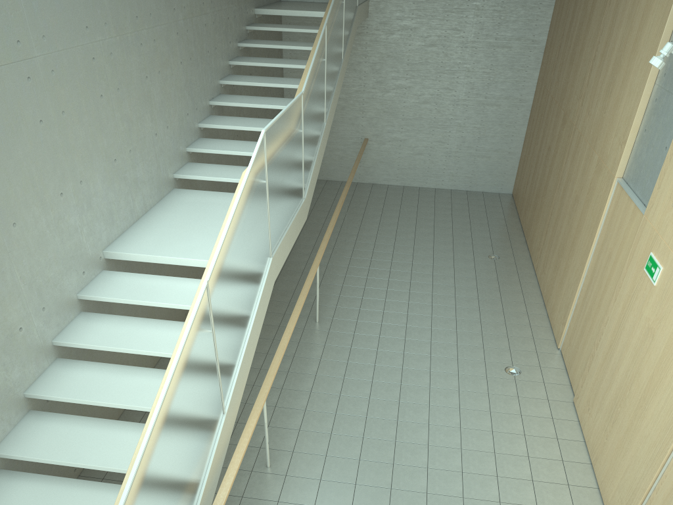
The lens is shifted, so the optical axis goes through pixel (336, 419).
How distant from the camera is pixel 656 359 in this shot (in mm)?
4279

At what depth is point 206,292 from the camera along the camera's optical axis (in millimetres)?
3371

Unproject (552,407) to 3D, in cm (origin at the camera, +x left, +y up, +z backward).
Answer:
(-233, 13, -603)

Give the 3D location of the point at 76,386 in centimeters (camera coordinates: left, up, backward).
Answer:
(198, 25, -425)

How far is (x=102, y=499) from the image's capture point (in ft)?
12.5

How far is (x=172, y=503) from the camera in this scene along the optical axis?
127 inches

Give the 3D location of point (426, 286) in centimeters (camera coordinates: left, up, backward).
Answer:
(-132, 194, -813)

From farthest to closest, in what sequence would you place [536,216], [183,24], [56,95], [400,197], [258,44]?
[400,197] > [536,216] > [258,44] > [183,24] > [56,95]

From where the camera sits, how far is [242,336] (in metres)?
4.26

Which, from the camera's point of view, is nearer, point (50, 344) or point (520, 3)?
point (50, 344)

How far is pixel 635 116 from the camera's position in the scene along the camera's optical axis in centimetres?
526

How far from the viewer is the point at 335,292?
7901 mm

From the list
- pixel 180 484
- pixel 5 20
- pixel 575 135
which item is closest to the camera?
pixel 180 484

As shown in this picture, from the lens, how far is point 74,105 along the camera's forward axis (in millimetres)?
4387

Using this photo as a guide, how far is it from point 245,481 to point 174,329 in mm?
1471

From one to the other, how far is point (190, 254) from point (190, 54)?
307 cm

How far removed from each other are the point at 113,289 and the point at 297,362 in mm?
2321

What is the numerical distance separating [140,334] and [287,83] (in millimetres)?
4779

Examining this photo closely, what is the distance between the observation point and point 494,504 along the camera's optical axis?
4943mm

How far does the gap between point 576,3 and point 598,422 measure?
21.6 ft

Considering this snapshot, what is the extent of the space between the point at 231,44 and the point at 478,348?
5393 millimetres

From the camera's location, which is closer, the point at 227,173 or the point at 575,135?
the point at 227,173

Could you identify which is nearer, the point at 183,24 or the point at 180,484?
the point at 180,484
